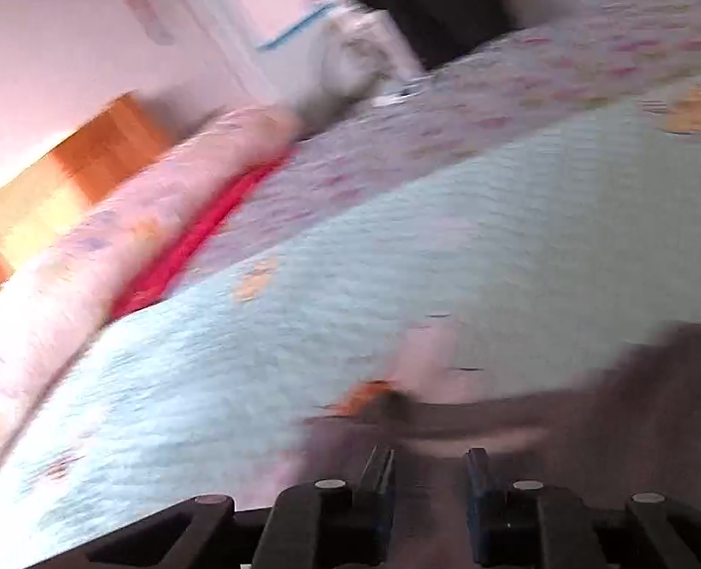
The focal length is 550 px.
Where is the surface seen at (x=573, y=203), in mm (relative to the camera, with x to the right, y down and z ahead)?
(164, -63, 384)

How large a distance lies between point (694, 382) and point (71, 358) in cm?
106.0

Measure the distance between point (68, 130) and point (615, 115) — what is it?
5.659ft

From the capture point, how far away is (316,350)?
1.481 feet

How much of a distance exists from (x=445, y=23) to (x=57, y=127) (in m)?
1.266

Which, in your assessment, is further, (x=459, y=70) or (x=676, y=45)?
(x=459, y=70)

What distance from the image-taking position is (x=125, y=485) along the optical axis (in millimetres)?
496

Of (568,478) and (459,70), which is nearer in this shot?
(568,478)

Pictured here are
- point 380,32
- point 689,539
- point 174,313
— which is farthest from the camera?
point 380,32

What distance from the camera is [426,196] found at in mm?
582

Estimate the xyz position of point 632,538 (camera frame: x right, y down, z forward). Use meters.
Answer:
(0.042, 0.039, 0.069)

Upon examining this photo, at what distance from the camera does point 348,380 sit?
0.381 meters

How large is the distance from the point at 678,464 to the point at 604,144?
1.135ft

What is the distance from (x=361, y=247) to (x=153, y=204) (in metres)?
0.785

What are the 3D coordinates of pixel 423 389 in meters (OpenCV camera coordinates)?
(0.042, 0.062, 0.320)

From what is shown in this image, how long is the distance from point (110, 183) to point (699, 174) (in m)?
1.603

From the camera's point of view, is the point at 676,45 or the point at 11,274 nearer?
the point at 676,45

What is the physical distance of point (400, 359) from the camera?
0.361 metres

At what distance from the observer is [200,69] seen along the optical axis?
218.2cm

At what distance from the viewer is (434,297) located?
400 millimetres

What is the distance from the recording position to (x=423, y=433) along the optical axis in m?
0.228

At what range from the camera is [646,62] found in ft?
1.771

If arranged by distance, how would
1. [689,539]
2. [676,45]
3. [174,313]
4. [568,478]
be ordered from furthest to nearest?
[174,313] > [676,45] > [568,478] > [689,539]
